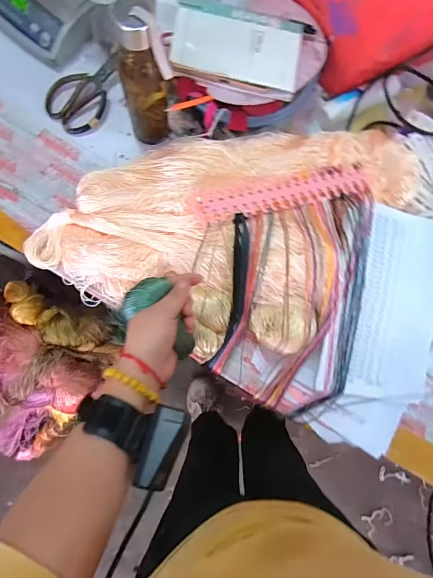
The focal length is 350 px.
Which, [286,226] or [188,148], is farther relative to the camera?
[188,148]

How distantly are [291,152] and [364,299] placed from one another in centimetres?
26.5

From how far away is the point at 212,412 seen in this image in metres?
1.120

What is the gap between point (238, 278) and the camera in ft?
1.691

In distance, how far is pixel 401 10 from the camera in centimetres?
52.7

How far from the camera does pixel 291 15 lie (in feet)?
1.952

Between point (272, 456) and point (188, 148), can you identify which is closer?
point (188, 148)

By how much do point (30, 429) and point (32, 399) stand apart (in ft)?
0.424

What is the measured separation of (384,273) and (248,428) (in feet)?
2.279

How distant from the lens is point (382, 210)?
562 mm

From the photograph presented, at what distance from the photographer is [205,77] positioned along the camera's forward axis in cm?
54.4

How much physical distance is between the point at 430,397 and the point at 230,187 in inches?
19.87

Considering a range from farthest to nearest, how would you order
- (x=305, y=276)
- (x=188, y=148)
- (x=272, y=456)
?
1. (x=272, y=456)
2. (x=188, y=148)
3. (x=305, y=276)

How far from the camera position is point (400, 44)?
59.1 centimetres

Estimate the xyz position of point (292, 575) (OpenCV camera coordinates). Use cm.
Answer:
(5.0, 18.8, 23.1)

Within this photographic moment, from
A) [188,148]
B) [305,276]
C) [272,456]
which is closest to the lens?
[305,276]

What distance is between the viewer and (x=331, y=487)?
1224mm

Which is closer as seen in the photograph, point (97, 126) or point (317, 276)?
point (317, 276)

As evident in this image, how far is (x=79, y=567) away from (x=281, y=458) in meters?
0.885

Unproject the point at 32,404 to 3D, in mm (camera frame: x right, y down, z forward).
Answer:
(-489, 307, 941)

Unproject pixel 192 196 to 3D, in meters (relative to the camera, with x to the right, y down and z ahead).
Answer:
(-0.035, -0.136, 0.523)

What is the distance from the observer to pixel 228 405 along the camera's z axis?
1.161 m

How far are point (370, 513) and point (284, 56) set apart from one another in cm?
140.9
